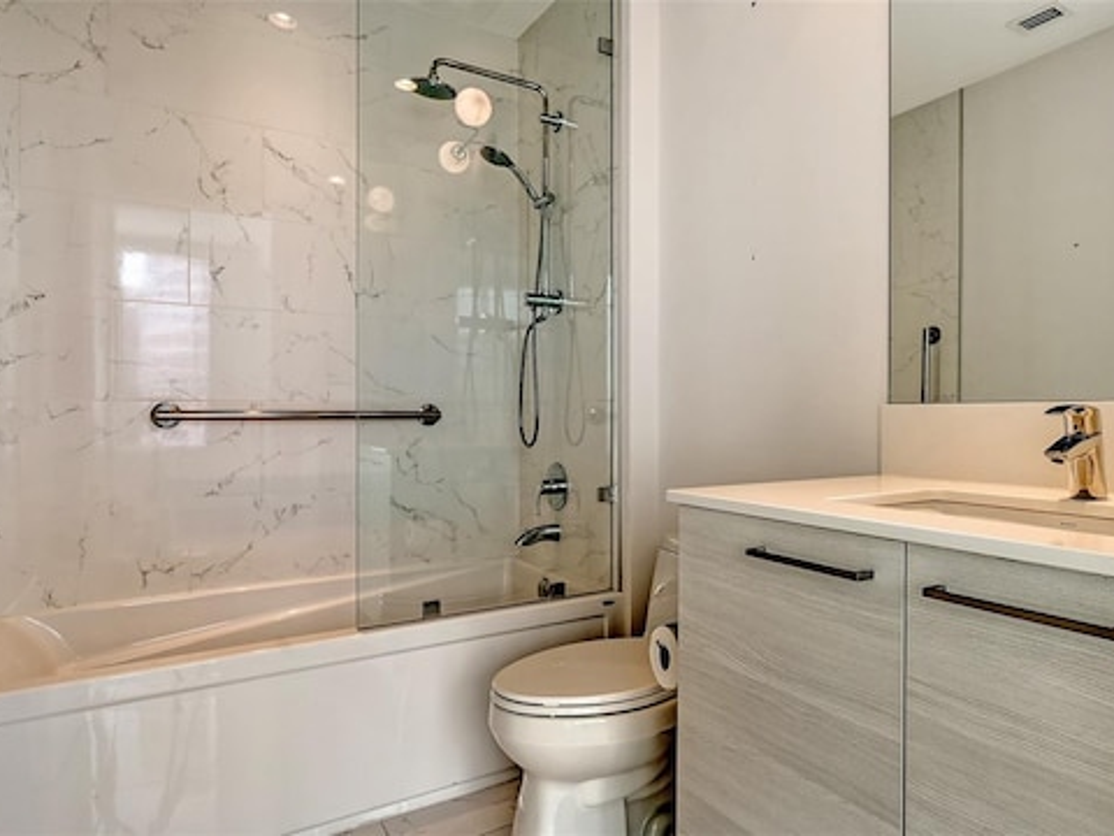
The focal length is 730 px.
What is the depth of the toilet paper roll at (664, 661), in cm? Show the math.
Opposite edges: (664, 624), (664, 689)
Actual span ≈ 13.8 cm
Span in the image = 689 - 624 = 65 px
Depth = focal length × actual span / span in the image = 730 × 13.8 / 65 = 155.0 cm
